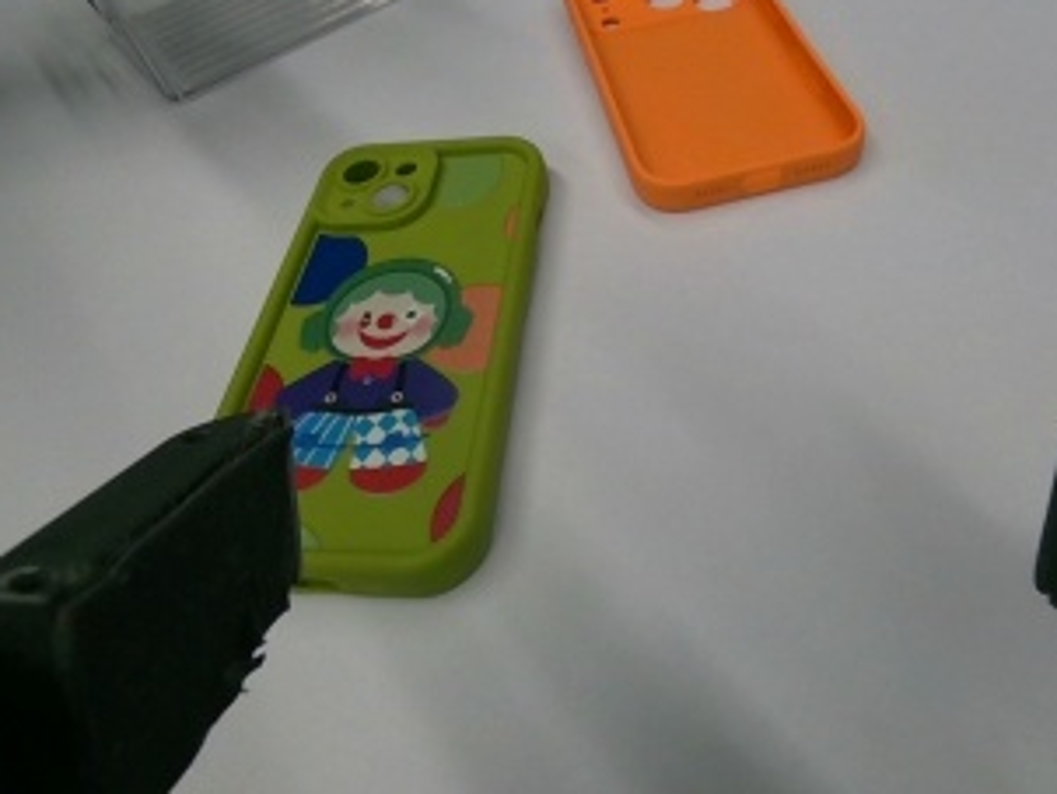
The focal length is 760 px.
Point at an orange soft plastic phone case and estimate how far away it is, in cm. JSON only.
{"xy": [736, 120], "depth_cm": 25.9}
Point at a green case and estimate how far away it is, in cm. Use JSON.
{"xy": [383, 348], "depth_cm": 20.4}
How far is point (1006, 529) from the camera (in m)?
0.164
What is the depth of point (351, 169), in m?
0.254
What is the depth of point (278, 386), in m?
0.202
